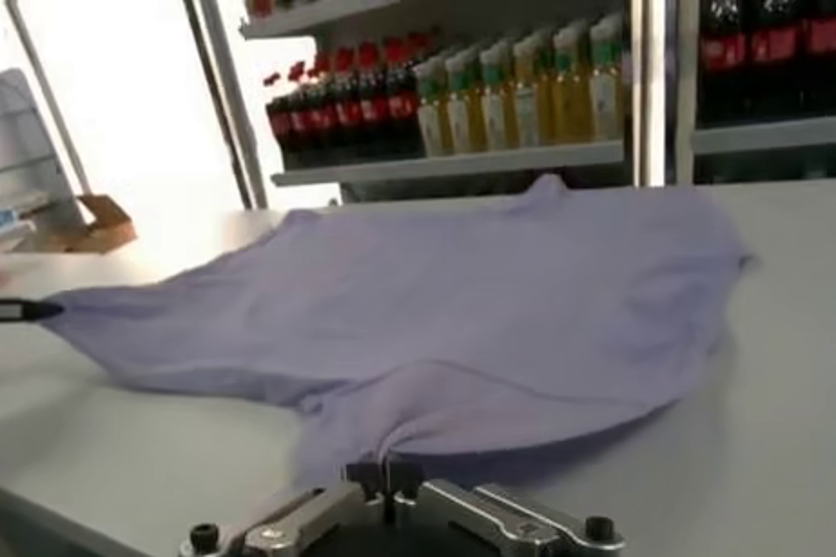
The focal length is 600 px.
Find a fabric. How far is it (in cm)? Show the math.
Location: (476, 327)
Endpoints: (111, 371), (734, 282)
Size in the image = √((734 - 111)² + (371 - 282)²) = 629 px
Real size ≈ 49.5 cm
Distance from the camera = focal length · real size / size in the image = 600 · 49.5 / 629 = 47.2 cm
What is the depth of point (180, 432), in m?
0.43
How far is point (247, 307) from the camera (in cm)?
58.5
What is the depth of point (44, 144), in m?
3.15
